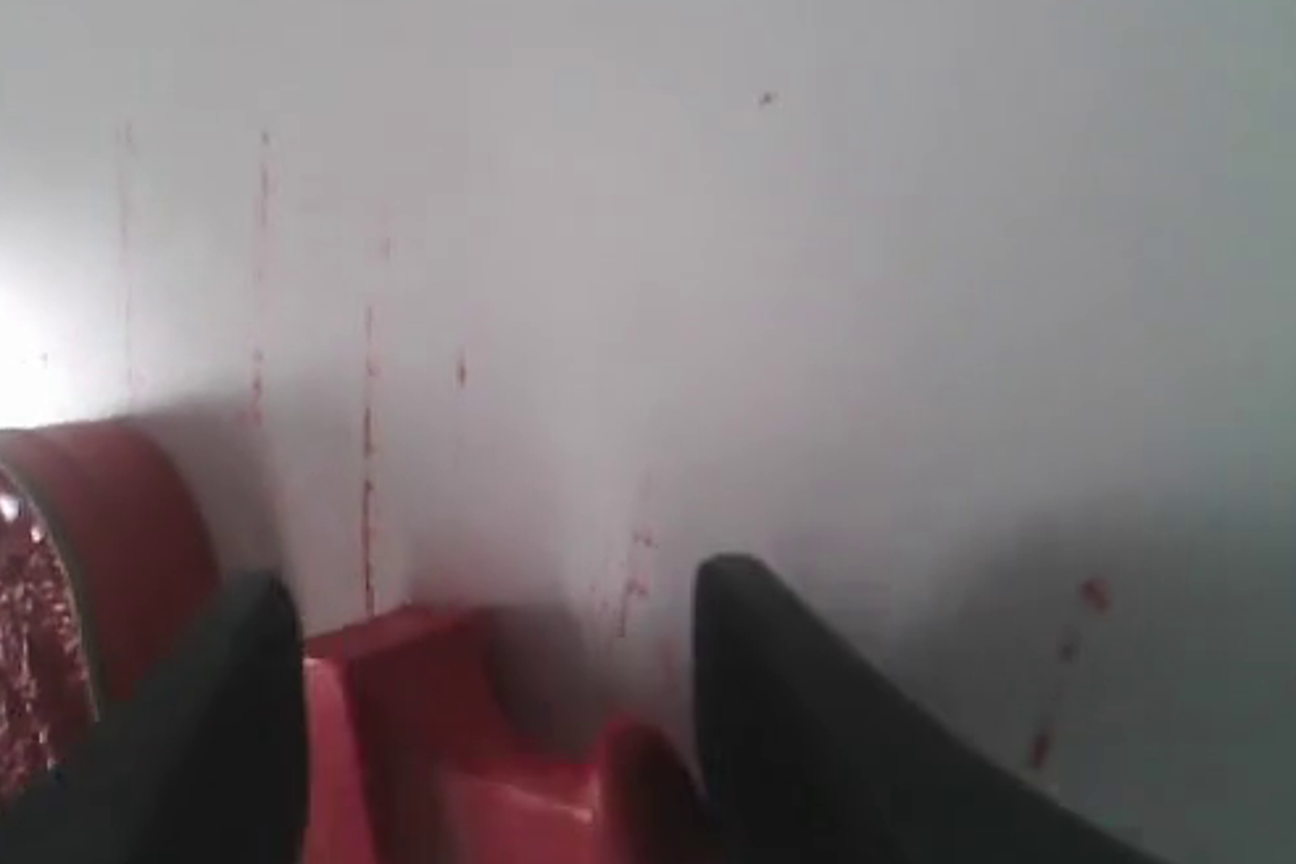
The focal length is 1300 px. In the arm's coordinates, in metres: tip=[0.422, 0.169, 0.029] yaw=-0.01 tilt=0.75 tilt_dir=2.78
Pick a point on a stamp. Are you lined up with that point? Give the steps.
Stamp: at (483, 825)
Going straight down, the gripper lands at: (624, 647)
Gap right in the image ≈ -0.007 m
Gap up in the image ≈ -0.017 m
Image right, in the arm's axes = (cos(yaw), sin(yaw)) = (cos(-0.01), sin(-0.01)) = (1.000, -0.010)
Image up, in the arm's axes = (-sin(yaw), cos(yaw)) = (0.010, 1.000)
Move = gap right × image right + gap up × image up = -0.007 × (1.000, -0.010) + (-0.017) × (0.010, 1.000) = (-0.007, -0.017) m
Goal = tip + move = (0.422, 0.169) + (-0.007, -0.017) = (0.415, 0.152) m
Length of the move = √((-0.007)² + (-0.017)²) = 0.018 m
Lined up (within 0.02 m)? 0.018 < 0.02, so yes
